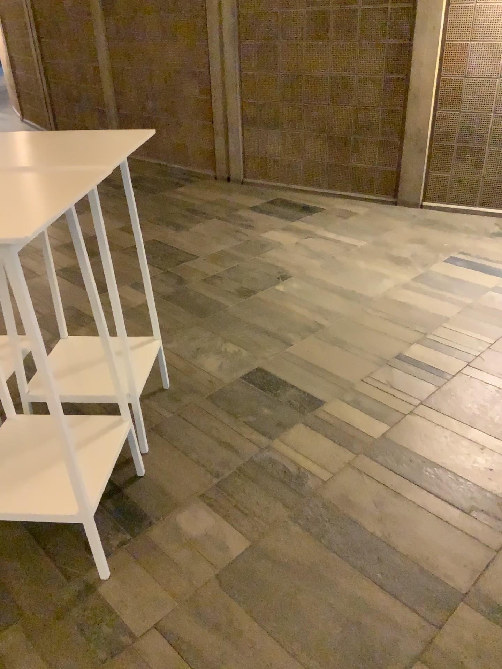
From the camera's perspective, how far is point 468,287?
11.5 feet

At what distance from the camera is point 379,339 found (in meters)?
3.03

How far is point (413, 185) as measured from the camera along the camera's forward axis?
4883mm

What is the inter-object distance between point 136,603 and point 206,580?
225mm

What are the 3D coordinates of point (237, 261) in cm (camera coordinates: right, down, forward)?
(-9, -48, 403)

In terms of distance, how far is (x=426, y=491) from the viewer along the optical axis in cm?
206

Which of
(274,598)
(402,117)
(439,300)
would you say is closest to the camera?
(274,598)

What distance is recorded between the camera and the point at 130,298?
3311 millimetres

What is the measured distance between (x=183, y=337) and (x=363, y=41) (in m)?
3.08

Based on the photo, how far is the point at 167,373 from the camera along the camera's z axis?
9.26ft

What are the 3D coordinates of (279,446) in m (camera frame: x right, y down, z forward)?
(0.12, 0.50, 2.31)

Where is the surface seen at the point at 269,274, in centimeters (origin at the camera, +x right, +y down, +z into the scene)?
(13, -36, 382)

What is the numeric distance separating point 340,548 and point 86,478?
86 cm

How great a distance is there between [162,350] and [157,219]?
222 cm

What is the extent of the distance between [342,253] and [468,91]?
5.50 ft

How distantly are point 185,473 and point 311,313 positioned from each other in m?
1.44

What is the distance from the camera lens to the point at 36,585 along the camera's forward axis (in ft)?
5.80

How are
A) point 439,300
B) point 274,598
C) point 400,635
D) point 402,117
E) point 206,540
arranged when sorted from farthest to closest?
point 402,117
point 439,300
point 206,540
point 274,598
point 400,635

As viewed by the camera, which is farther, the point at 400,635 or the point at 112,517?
the point at 112,517

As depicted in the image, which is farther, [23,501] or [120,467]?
[120,467]

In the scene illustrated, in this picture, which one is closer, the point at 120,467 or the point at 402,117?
the point at 120,467

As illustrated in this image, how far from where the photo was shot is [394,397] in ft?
8.44

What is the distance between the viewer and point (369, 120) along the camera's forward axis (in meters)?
4.81
